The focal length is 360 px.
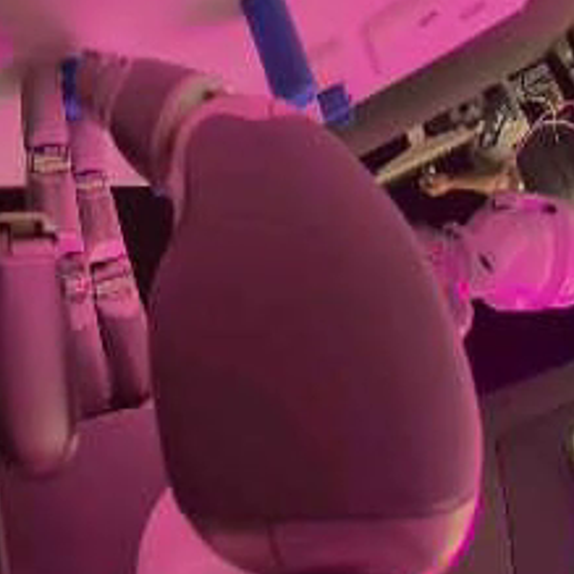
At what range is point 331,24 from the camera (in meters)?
0.175

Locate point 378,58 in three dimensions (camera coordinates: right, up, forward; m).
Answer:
(0.076, 0.130, 0.240)

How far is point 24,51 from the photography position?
0.087m

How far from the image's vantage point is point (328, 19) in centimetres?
17.0

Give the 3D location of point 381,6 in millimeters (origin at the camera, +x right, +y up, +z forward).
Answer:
(64, 125, 179)

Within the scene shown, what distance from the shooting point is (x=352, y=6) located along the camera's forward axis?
16.7cm

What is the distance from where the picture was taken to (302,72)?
108 millimetres

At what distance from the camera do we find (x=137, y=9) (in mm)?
101

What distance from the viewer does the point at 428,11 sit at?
19.4 centimetres

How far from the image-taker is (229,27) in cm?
13.9

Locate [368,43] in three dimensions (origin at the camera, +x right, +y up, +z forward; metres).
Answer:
(0.061, 0.123, 0.209)

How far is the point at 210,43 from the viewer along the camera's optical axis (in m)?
0.144
